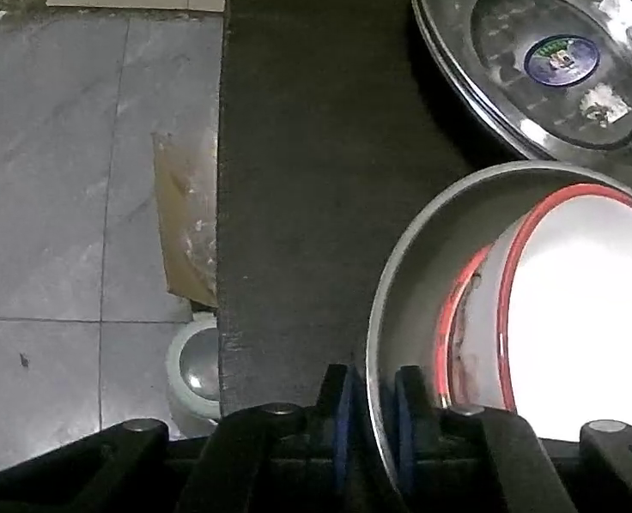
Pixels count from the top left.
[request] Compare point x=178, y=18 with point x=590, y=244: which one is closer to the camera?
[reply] point x=590, y=244
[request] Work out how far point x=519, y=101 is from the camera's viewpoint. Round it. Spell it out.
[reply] twenty-four centimetres
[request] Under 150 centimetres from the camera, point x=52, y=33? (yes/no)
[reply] yes
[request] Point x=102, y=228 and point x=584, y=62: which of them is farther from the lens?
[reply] point x=102, y=228
